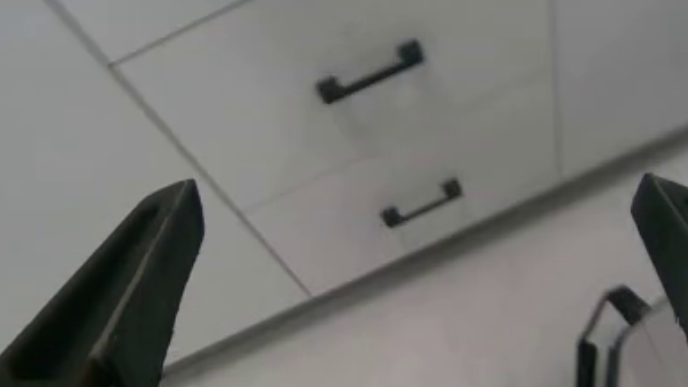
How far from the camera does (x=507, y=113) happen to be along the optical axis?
0.670 metres

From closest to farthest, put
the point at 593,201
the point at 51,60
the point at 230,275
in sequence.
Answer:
the point at 51,60 < the point at 230,275 < the point at 593,201

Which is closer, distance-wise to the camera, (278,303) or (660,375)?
(660,375)

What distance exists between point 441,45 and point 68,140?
1.125 feet

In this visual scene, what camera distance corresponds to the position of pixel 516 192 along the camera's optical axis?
78.8 centimetres

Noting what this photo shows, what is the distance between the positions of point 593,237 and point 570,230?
35 millimetres

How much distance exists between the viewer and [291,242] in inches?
27.81

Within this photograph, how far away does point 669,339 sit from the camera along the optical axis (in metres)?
0.545

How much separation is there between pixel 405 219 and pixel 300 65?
26.4cm

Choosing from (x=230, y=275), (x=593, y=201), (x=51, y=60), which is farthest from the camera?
(x=593, y=201)

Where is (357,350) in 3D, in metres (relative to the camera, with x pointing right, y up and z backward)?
(0.019, -0.229, -0.862)

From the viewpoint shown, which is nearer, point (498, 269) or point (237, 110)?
point (237, 110)

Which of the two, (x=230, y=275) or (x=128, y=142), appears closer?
(x=128, y=142)

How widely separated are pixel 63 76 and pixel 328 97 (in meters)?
0.216

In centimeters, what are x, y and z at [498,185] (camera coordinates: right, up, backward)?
(20.0, 1.0, -76.5)

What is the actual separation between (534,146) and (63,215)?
528 millimetres

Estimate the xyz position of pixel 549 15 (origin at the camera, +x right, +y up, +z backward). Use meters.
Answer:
(0.202, 0.176, -0.588)

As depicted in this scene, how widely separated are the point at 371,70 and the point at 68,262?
0.364m

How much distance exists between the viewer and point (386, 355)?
2.779 ft

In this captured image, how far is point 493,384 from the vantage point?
0.781 metres

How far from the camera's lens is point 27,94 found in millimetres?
479

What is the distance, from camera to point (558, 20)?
59.7 cm

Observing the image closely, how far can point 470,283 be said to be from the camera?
872 mm
